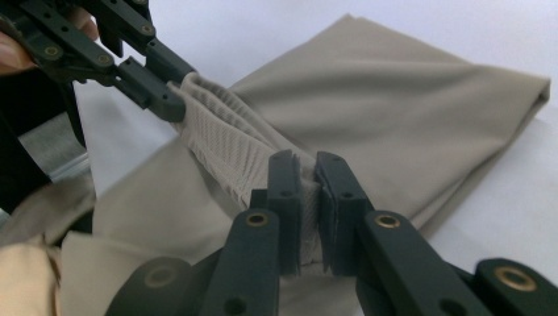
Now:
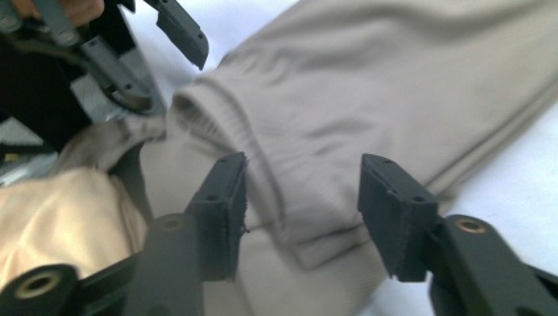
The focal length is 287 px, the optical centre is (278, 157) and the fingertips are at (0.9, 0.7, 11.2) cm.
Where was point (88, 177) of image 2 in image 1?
[25, 255]
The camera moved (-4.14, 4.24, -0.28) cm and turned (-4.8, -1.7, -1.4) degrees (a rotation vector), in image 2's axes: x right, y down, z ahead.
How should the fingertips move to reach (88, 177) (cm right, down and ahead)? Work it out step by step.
Same point in image 1: (25, 255)
Lens distortion: small
With the camera's turn undone = (25, 255) rotated by (4.8, 1.7, 1.4) degrees = (43, 221)
Disparity in x = 43 − 88 = -45 px
Pixels from centre = 43 − 278 = -235 px
Depth = (focal length × move right − pixels from centre × move ahead) / disparity = (287 × (-4.14) − (-235) × (-0.28)) / (-45) = (-1188.18 − 65.8) / (-45) = -1253.98 / (-45) = 27.9 cm
Right of the camera ≈ -18.6 cm
Down from the camera ≈ 1.9 cm
Offset = (right, down, depth) − fingertips = (-18.6, 1.9, 27.9) − (0.9, 0.7, 11.2) = (-19.5, 1.2, 16.7) cm
Is that point where the fingertips would close? no
